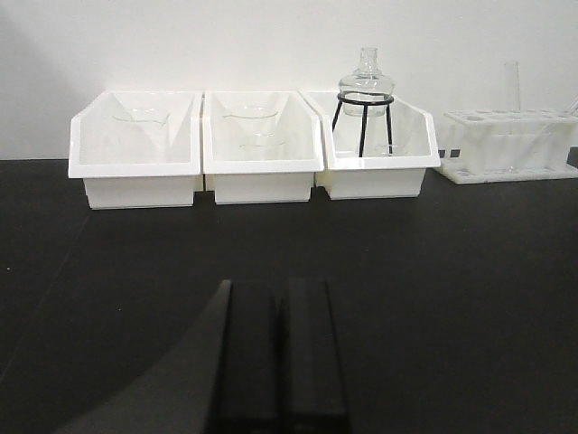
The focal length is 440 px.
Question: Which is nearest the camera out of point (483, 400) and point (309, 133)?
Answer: Point (483, 400)

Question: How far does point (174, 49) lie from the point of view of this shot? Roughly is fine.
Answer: Around 707 millimeters

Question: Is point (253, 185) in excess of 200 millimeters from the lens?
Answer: Yep

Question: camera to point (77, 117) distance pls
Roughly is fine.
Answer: Around 575 millimeters

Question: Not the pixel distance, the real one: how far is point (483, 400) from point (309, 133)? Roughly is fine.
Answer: Around 379 millimeters

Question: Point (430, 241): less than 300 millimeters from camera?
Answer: Nope

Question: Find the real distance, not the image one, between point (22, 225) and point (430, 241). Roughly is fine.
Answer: Around 474 millimeters

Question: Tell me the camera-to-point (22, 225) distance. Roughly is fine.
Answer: Around 526 millimeters

